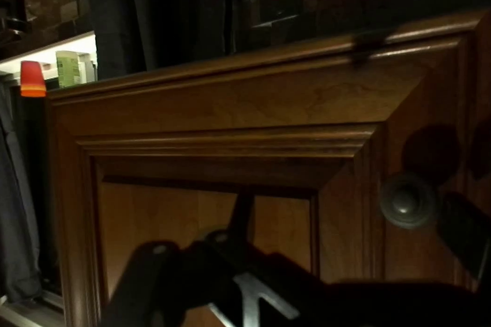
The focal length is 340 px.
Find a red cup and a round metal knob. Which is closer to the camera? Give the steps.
Red cup: pixel (32, 78), depth ≈ 123.5 cm
Round metal knob: pixel (407, 201), depth ≈ 16.4 cm
Comparison: 16.4 < 123.5
Closer to the camera: round metal knob
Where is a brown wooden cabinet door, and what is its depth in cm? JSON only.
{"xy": [270, 107], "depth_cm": 23.2}
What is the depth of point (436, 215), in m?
0.167
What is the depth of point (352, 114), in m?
0.202
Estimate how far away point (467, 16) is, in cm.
16.7
